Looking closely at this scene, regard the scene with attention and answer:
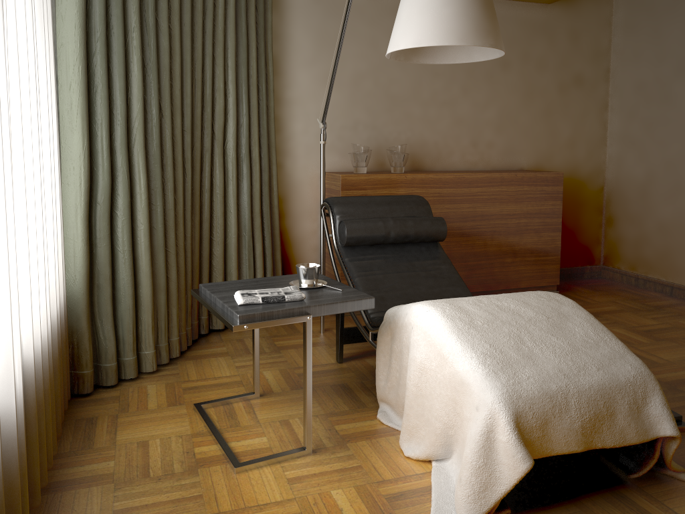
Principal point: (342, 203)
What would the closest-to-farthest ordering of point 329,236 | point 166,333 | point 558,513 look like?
1. point 558,513
2. point 166,333
3. point 329,236

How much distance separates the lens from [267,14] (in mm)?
3625

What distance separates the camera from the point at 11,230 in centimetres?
139

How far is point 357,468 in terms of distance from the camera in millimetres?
1960

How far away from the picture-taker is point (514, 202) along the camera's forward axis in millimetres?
4078

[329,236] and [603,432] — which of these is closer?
[603,432]

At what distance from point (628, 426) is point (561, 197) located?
264 cm

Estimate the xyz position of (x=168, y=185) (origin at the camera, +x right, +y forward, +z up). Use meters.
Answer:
(-0.84, 2.86, 0.09)

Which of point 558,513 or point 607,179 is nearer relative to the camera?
point 558,513

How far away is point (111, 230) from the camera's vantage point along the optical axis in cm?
261

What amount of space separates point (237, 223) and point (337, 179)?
26.9 inches

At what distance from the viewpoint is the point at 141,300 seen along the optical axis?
8.90 feet

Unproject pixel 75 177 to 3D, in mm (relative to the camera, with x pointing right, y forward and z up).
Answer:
(-1093, 2416, 107)

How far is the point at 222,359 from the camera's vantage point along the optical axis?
2.97 meters

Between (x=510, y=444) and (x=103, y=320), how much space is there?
1.79 m

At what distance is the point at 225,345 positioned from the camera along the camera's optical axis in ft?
10.4

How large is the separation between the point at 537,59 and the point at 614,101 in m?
0.77

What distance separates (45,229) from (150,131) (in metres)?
0.94

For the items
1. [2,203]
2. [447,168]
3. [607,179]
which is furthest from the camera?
[607,179]

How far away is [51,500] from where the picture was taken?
178 centimetres

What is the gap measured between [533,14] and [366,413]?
3412 millimetres

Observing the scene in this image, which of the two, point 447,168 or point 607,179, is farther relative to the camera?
point 607,179

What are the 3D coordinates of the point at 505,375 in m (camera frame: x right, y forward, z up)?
(0.48, 1.74, -0.50)
